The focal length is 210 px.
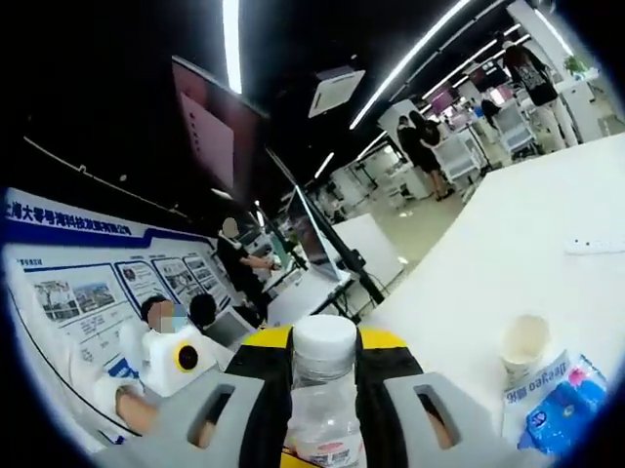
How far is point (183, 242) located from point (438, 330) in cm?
432.9

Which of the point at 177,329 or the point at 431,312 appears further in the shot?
the point at 431,312

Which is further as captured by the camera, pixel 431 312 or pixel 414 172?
pixel 414 172

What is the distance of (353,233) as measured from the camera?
2.109 meters

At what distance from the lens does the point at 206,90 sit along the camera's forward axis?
0.312 metres

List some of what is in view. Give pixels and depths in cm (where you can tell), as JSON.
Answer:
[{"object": "white cap", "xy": [325, 341], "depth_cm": 9.3}, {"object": "small paper cup", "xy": [524, 343]}]

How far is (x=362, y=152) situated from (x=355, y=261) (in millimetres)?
5276

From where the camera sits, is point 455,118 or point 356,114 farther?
point 356,114

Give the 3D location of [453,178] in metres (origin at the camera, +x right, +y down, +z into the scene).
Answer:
(1.768, -0.795, 2.288)

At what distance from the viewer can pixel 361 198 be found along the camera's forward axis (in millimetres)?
5054

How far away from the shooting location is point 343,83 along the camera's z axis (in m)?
2.492

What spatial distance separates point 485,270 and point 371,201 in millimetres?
4907

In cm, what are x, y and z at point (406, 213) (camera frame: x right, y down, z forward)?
(177.1, -52.0, 404.9)

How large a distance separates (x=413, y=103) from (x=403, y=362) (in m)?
6.429

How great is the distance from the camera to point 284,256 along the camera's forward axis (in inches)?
61.66

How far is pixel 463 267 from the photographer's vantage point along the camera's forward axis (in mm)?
428

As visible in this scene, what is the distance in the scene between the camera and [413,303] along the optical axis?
460mm

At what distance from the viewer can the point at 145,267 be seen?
181.8 centimetres
